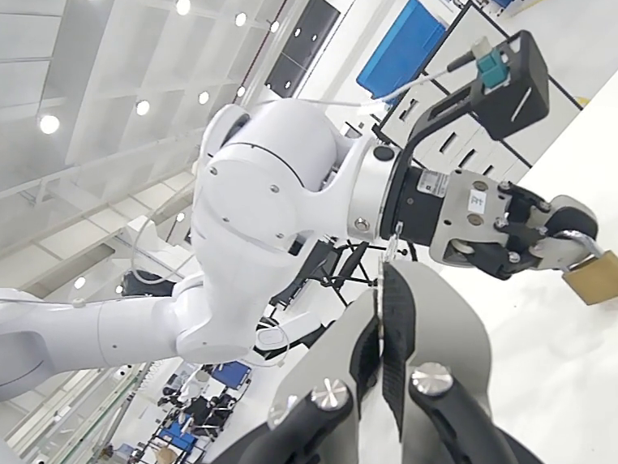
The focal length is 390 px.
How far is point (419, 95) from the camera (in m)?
2.08
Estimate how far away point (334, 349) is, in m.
0.10
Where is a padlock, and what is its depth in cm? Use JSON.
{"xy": [598, 279], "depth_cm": 27.9}
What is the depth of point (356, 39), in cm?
556.9
